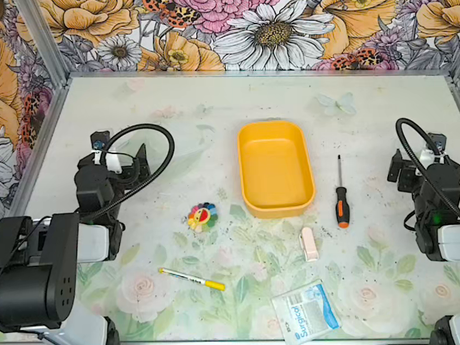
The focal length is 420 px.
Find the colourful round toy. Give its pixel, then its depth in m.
(202, 217), 0.930 m
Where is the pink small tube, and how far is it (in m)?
(309, 243), 0.881 m
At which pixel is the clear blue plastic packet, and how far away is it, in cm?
(304, 312), 81.2 cm
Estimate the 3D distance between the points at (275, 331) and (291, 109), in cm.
56.3
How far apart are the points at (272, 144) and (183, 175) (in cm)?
23.8
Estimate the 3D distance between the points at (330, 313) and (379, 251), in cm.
17.6
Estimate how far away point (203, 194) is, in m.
0.984
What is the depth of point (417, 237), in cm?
74.9
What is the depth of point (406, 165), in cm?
85.9
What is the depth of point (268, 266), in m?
0.878
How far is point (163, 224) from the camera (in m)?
0.941
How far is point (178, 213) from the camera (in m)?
0.951
